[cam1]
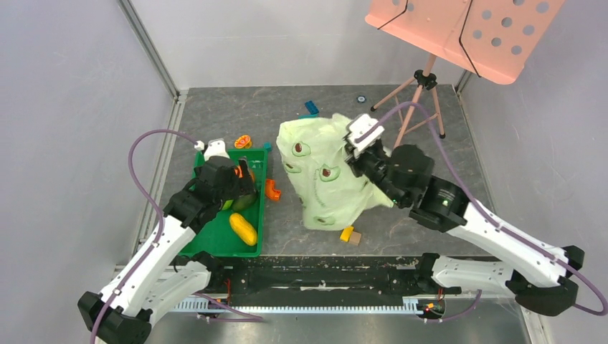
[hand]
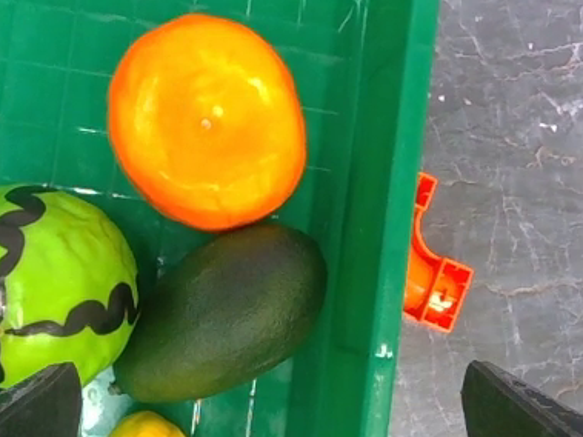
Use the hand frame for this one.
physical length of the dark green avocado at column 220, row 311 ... 4 in.
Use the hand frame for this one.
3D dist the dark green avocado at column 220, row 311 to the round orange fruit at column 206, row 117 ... 3 in.
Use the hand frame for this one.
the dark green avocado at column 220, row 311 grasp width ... 2 in.
